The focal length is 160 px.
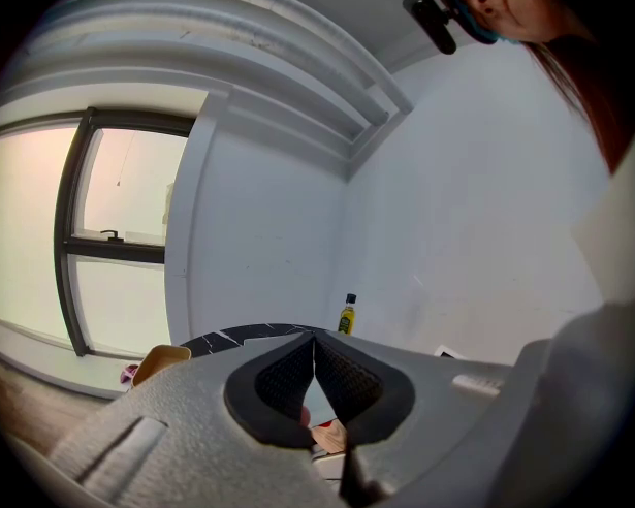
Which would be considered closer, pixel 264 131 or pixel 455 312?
pixel 455 312

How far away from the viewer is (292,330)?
60.4 centimetres

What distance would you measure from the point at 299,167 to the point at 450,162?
835 mm

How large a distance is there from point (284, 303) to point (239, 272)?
35.0 centimetres

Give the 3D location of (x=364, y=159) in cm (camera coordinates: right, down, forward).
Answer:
(34.1, -68.3, 100.0)

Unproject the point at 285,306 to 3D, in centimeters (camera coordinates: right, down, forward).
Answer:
(-20.7, 33.8, 96.9)

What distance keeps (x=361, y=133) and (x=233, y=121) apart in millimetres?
921

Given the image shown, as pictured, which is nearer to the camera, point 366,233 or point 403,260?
point 403,260

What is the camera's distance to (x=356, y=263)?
99.7 cm

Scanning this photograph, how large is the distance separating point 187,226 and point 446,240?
1.187 m

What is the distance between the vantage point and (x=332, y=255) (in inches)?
44.60

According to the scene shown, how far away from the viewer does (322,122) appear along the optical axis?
939 mm

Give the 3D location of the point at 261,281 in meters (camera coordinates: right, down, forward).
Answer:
(-0.322, 0.158, 0.864)

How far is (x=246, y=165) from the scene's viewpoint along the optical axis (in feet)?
2.386

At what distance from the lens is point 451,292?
1.783ft

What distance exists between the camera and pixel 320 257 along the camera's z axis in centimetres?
107.6

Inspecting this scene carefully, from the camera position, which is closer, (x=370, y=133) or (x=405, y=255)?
(x=405, y=255)

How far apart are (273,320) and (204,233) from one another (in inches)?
25.36

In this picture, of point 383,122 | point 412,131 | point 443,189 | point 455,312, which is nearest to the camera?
point 455,312

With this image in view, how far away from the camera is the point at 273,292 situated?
2.986ft

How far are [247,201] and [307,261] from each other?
514 millimetres

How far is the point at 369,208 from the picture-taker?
951 millimetres

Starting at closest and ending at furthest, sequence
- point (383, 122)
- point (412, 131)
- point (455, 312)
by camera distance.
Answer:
point (455, 312)
point (412, 131)
point (383, 122)
